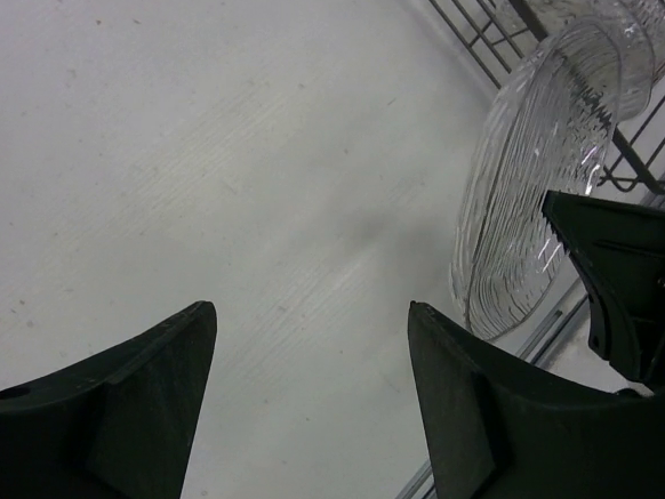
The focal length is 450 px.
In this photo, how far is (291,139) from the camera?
0.364m

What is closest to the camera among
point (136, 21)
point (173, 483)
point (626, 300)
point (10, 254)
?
point (173, 483)

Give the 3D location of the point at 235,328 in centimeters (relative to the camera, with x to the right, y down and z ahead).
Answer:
(-7.7, 6.3, 35.3)

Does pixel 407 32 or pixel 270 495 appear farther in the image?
pixel 407 32

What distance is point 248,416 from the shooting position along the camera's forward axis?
1.176ft

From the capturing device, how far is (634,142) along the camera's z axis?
49.4 centimetres

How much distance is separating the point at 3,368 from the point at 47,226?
10.2 centimetres

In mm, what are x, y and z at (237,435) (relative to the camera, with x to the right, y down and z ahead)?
(-78, 151, 356)

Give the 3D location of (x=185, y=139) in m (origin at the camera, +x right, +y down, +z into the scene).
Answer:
(-0.110, -0.082, 0.336)

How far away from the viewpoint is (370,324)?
39.3 centimetres

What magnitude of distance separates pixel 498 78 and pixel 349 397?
329 millimetres

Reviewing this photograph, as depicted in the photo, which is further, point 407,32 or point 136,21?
point 407,32

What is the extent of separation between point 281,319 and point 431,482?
8.77 inches

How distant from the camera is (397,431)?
0.407 meters

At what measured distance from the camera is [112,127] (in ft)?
1.046

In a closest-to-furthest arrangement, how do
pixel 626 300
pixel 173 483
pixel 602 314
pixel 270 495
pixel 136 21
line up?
pixel 173 483 → pixel 626 300 → pixel 602 314 → pixel 136 21 → pixel 270 495

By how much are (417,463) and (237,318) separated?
22.4cm

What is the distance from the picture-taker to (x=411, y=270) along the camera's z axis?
40.6 centimetres

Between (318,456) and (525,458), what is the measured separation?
1.167 feet

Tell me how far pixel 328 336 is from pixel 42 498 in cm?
32.3

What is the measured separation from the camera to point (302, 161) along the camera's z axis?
367 millimetres

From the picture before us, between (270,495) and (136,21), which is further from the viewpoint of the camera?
(270,495)

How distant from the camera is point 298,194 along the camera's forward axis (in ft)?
1.205
